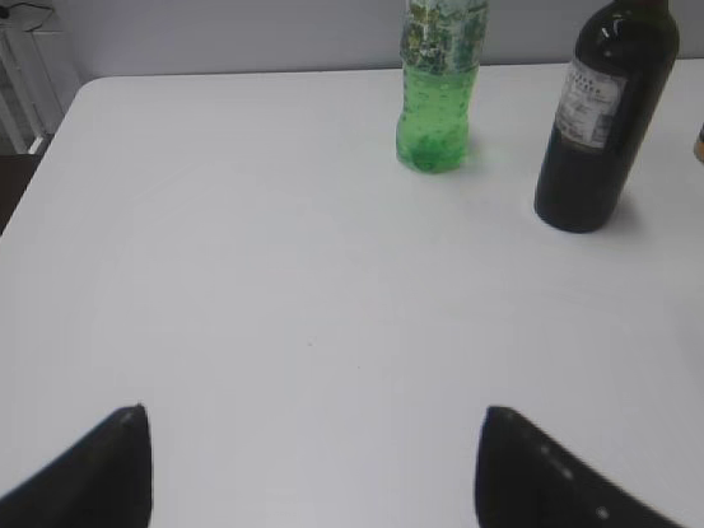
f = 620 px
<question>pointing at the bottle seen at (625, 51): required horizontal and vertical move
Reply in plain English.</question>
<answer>0.192 metres right and 0.073 metres up in the gripper's frame.</answer>
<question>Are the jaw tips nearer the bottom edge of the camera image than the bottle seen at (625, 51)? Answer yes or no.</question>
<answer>Yes.</answer>
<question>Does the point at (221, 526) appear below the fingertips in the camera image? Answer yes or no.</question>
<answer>Yes.</answer>
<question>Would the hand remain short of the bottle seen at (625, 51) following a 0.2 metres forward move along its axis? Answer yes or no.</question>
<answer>yes</answer>
